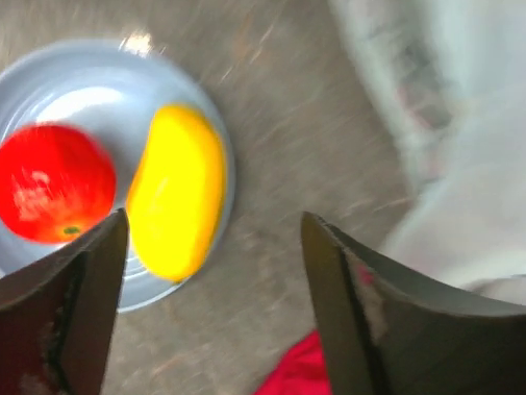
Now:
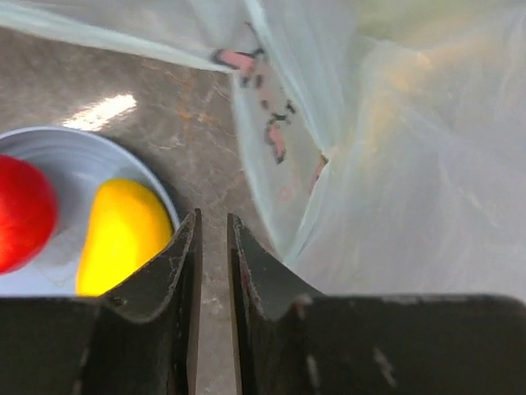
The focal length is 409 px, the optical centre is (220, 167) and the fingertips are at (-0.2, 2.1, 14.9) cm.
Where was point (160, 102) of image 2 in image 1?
[218, 34]
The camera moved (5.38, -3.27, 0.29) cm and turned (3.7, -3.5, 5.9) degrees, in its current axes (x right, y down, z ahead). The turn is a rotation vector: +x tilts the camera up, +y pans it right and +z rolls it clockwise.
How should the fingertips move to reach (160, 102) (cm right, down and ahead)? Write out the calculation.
In image 1: (218, 34)
Lens distortion: small
Without the rotation = (218, 34) rotated by (-3.7, 3.5, -5.9) degrees = (231, 62)
Disparity in x = 231 - 160 = 71 px
Pixels from centre = 231 - 220 = 11 px
Depth = (focal length * move right - pixels from centre * move ahead) / disparity = (409 * 5.38 - 11 * 0.29) / 71 = (2200.42 - 3.19) / 71 = 2197.23 / 71 = 30.9 cm
Right of the camera = (x - centre x) * depth / focal length = (160 - 220) * 30.9 / 409 = -4.5 cm
Down from the camera = (y - centre y) * depth / focal length = (102 - 167) * 30.9 / 409 = -4.9 cm
From the fingertips = (right, down, depth) - fingertips = (-4.5, -4.9, 30.9) - (-0.2, 2.1, 14.9) = (-4.3, -7.0, 16.0) cm
Between the fingers? no
